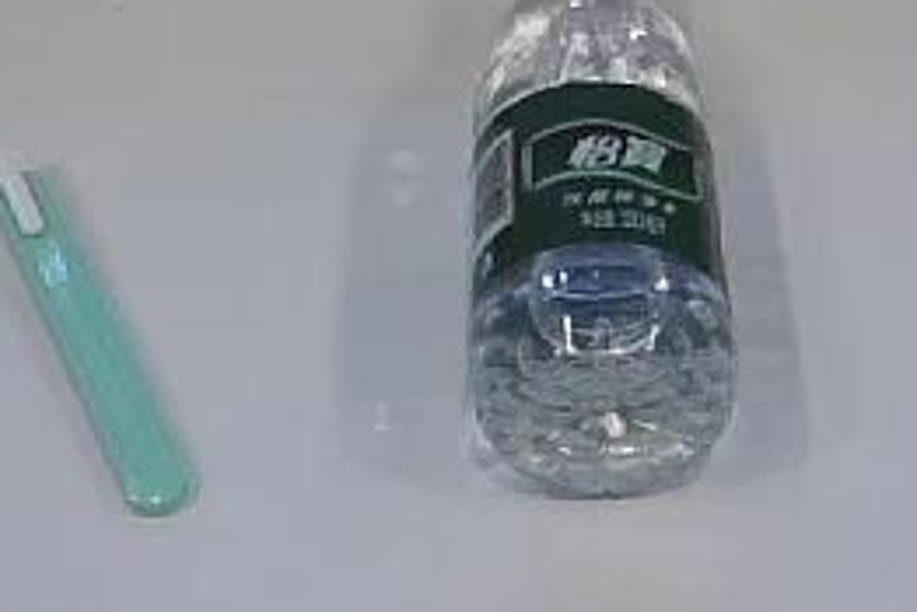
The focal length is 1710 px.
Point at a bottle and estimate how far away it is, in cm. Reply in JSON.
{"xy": [596, 208], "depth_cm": 38.1}
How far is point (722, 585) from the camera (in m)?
0.386
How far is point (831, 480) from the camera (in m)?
0.402
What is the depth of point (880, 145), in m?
0.473
